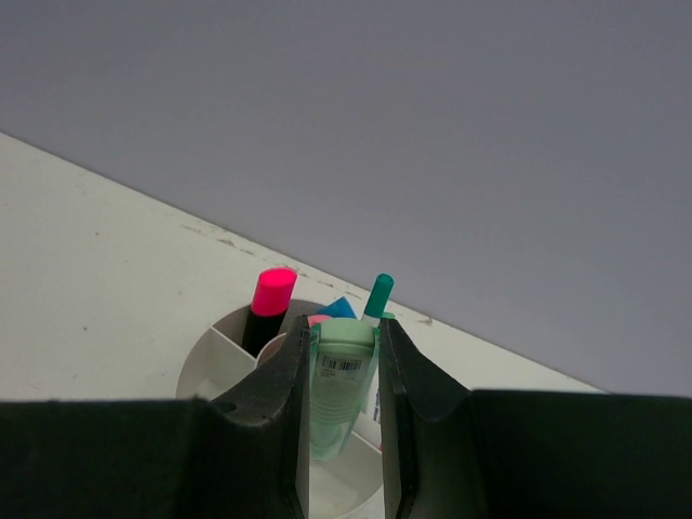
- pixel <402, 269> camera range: 43.4 centimetres.
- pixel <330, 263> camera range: 45.4 centimetres.
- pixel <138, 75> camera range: 37.2 centimetres.
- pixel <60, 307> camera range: 35.1 centimetres.
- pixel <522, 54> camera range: 28.6 centimetres.
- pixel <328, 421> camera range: 16.4 centimetres.
